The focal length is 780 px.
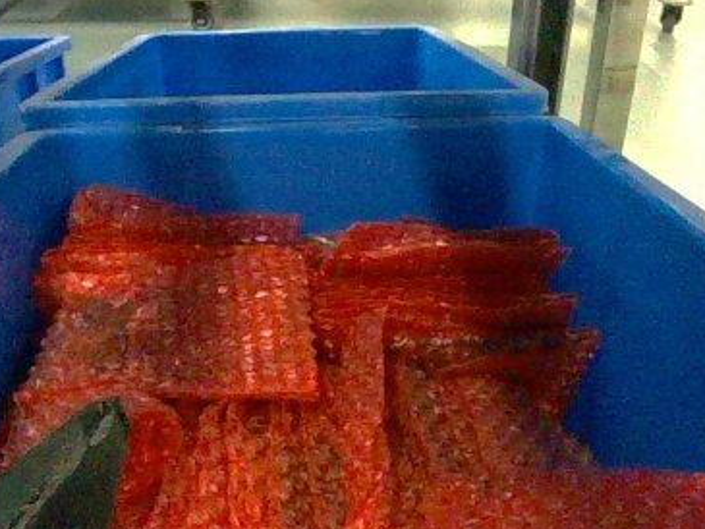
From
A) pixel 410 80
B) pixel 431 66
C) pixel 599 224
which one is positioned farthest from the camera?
pixel 410 80

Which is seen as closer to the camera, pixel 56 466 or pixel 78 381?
pixel 56 466

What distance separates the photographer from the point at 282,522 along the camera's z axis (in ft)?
0.953

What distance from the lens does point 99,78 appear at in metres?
0.658

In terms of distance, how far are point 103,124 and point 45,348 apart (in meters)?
0.169

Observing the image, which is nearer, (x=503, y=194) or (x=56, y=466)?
(x=56, y=466)

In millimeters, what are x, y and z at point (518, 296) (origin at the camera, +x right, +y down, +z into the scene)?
(95, 18, 442)

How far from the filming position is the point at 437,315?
0.418m

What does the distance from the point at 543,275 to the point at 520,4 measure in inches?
17.26

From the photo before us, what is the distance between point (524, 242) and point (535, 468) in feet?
0.473

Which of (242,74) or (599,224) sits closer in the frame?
(599,224)

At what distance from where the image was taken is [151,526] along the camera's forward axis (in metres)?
0.275

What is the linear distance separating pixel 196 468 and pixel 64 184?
10.25 inches

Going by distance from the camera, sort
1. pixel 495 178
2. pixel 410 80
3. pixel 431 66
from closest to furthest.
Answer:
1. pixel 495 178
2. pixel 431 66
3. pixel 410 80

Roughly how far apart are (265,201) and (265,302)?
12.9 cm

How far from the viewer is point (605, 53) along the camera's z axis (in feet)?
2.537

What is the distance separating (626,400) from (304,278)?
0.179m

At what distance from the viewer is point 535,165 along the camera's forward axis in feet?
1.708

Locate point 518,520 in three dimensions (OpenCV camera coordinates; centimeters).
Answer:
(5.5, 8.5, 25.9)

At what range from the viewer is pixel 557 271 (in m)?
0.464

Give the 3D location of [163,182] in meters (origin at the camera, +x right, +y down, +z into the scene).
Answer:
(-0.123, -0.054, 0.505)

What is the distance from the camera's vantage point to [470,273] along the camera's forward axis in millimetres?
443

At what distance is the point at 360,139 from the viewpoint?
51.1 centimetres
